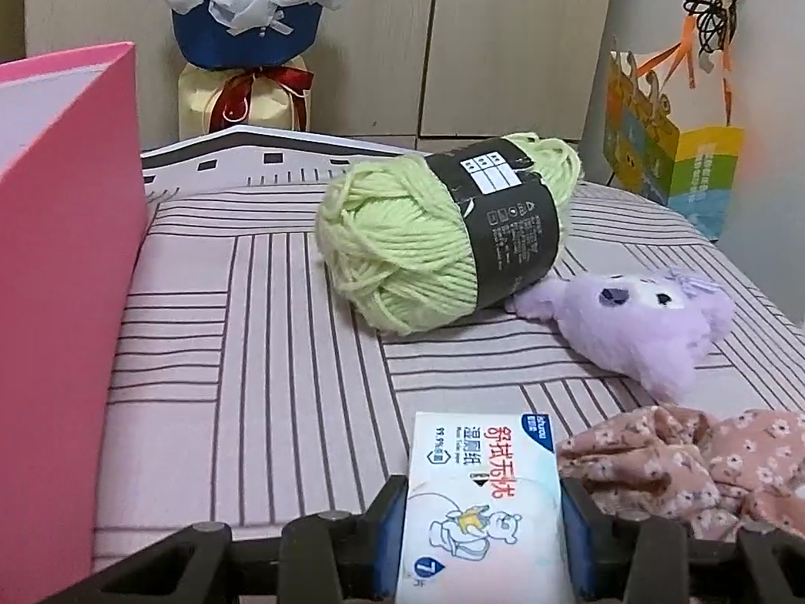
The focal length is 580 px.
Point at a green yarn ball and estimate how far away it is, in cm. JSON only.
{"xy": [442, 236], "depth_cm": 22.9}
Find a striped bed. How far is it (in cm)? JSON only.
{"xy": [242, 359], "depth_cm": 22.7}
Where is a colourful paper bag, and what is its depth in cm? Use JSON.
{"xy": [677, 151], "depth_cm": 65.4}
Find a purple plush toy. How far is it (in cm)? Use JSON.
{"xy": [642, 320], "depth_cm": 23.7}
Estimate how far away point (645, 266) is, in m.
0.365
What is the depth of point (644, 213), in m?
0.439
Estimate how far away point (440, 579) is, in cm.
12.4
